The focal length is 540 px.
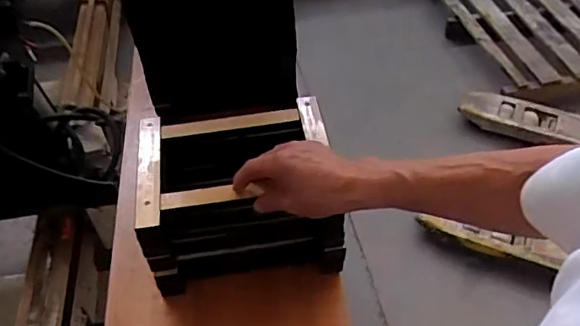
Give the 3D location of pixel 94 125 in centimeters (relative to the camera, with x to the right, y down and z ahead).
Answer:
(-59.7, -11.5, 164.9)

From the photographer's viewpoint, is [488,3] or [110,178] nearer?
[110,178]

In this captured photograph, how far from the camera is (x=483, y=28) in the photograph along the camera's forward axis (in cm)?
247.6

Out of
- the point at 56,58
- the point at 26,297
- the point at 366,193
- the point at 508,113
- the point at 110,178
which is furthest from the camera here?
the point at 56,58

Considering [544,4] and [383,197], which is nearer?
[383,197]

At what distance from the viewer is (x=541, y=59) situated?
7.710ft

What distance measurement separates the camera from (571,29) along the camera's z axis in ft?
8.038

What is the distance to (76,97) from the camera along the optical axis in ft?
8.147

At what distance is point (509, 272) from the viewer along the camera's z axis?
1719 millimetres

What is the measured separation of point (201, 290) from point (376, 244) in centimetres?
114.7

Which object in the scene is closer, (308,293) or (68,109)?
(308,293)

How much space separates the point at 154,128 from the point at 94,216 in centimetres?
102.8

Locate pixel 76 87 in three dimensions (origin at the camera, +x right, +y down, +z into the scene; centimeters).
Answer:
(-96.8, -34.3, 244.2)

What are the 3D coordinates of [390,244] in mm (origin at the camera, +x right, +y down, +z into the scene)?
(332, 268, 1781)

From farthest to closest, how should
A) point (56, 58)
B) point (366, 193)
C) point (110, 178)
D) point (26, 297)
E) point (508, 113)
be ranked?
point (56, 58), point (508, 113), point (110, 178), point (26, 297), point (366, 193)

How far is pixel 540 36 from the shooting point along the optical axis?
2.417 meters

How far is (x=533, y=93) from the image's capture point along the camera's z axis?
2203mm

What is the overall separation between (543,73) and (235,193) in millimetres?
2047

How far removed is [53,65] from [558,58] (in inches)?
85.85

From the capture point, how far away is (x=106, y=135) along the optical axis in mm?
1652

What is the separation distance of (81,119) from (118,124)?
10.9cm

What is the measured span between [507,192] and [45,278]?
131.8 centimetres

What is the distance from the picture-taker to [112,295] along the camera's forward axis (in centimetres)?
75.3
